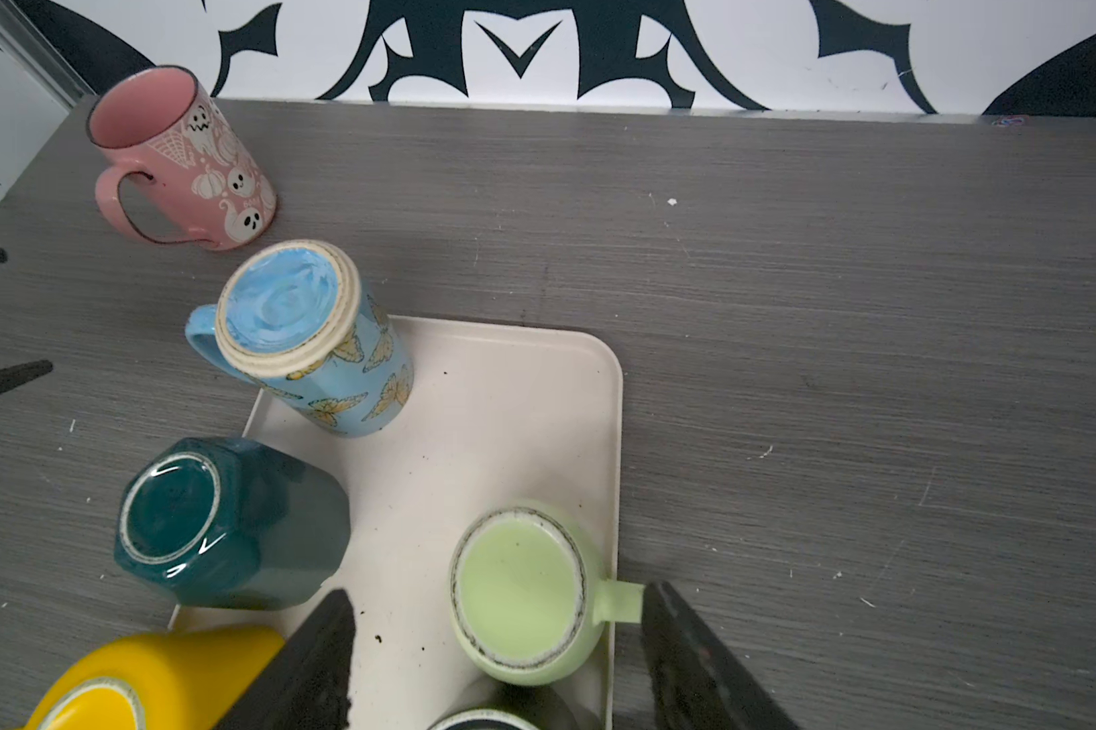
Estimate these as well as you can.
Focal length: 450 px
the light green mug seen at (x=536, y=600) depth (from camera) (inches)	7
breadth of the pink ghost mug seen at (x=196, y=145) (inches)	4
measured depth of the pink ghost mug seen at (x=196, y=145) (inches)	14
